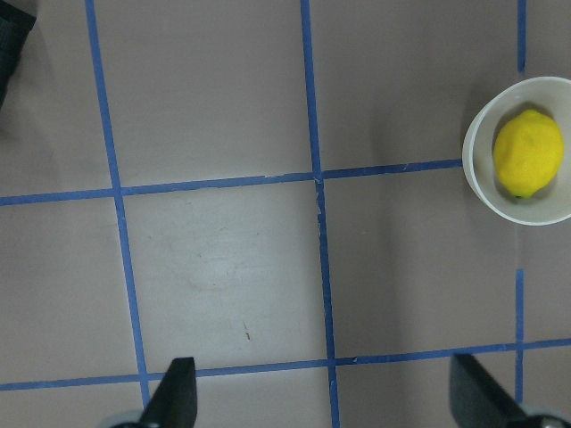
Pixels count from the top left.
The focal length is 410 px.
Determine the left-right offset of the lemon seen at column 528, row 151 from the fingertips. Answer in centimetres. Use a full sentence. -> The lateral shift required before the jaws line up with the lemon seen at column 528, row 151 is 23.6 centimeters to the right.
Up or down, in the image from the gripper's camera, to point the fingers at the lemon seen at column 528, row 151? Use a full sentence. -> In the gripper's camera frame, the direction toward the lemon seen at column 528, row 151 is up.
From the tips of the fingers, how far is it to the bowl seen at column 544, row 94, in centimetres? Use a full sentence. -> Right now, the bowl seen at column 544, row 94 is 42.6 centimeters from the gripper tips.
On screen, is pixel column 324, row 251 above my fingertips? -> Yes.
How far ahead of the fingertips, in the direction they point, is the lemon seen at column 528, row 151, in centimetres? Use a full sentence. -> Only counting the approach direction, the lemon seen at column 528, row 151 is forward of the fingertip plane by 28.4 centimeters.
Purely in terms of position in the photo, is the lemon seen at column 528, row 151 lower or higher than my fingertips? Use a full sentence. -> The lemon seen at column 528, row 151 is higher in the photo.
